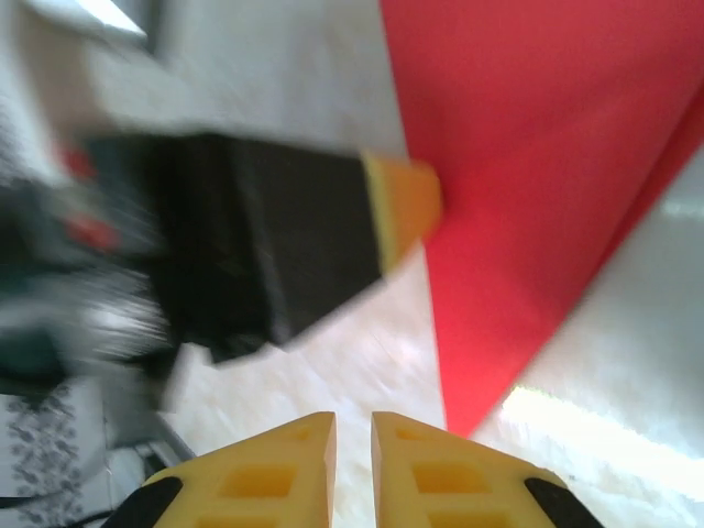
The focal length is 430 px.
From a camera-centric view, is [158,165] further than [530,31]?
No

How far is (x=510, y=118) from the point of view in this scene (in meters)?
0.124

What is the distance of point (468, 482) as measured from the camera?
0.229 feet

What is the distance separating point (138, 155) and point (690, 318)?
0.393 ft

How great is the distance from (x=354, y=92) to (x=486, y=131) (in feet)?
0.207

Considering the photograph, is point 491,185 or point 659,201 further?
point 491,185

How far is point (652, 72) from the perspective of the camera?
0.322 feet

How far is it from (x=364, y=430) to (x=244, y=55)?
0.197m

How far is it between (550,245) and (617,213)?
0.018m

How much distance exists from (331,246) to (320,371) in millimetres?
113

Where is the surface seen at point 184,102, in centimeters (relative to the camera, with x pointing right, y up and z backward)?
(-11.3, 11.1, -28.9)

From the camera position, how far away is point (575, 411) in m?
0.118

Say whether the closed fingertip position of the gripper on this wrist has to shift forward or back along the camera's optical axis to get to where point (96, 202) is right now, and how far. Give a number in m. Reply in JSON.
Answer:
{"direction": "back", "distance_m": 0.024}

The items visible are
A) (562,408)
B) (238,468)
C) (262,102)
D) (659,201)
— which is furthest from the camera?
(262,102)

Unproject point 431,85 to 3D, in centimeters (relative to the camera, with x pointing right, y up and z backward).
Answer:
(2.6, 6.1, -14.3)

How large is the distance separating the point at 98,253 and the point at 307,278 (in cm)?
4.6

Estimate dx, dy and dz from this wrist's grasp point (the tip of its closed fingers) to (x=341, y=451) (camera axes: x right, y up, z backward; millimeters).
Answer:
(-6, -49, -105)

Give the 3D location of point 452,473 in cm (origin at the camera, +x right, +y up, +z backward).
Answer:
(1.6, -3.4, -7.0)

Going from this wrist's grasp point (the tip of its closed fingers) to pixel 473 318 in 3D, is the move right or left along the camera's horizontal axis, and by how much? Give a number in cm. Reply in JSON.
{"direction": "right", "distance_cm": 3.8}

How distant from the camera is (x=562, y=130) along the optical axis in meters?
0.114

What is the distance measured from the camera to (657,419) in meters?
0.104

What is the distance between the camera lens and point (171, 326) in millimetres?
85

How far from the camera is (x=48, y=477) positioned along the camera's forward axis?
0.551 metres

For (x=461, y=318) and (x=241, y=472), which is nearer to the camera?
(x=241, y=472)

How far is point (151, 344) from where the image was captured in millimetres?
82

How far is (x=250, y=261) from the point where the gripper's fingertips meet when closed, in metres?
0.045

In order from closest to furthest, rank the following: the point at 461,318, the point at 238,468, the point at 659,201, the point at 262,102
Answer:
the point at 238,468, the point at 659,201, the point at 461,318, the point at 262,102
